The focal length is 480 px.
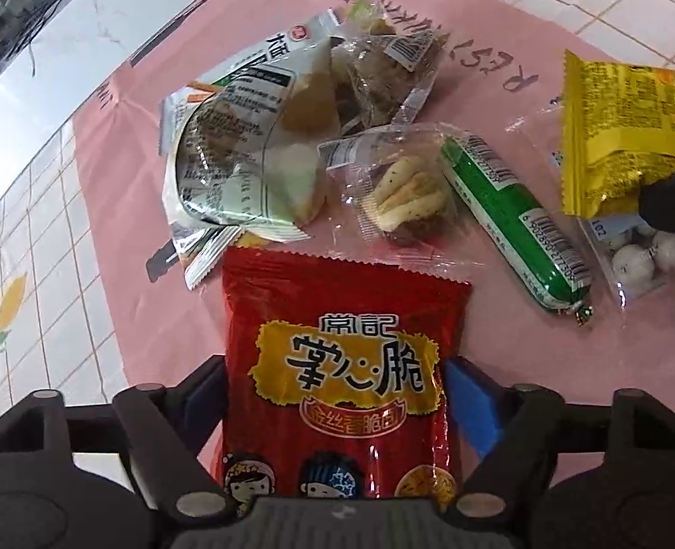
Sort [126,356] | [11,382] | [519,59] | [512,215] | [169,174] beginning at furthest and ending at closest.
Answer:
[11,382]
[126,356]
[519,59]
[169,174]
[512,215]

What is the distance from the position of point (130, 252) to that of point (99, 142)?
0.458 ft

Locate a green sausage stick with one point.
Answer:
(513, 216)

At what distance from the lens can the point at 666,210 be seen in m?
0.11

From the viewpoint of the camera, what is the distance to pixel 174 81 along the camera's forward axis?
1.093ft

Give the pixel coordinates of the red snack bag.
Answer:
(347, 363)

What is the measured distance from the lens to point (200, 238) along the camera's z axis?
23.6 cm

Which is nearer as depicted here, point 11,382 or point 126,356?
point 126,356

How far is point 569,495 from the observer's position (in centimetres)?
5.9

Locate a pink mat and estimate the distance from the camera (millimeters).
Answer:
[163,311], 239 millimeters

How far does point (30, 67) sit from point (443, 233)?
5.207ft

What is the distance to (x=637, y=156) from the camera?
122 millimetres

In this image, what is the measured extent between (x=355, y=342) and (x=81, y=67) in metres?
1.59

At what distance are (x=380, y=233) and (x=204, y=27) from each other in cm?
29.4

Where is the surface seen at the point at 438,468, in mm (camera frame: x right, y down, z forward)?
(30, 59, 134)

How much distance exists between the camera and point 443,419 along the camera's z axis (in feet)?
0.46

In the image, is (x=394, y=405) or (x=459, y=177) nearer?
(x=394, y=405)

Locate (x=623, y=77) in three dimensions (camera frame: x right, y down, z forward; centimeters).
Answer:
(10.0, -6.8, 13.5)

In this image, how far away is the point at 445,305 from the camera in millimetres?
161

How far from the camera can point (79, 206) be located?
1.055 ft

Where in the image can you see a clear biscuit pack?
[398, 197]
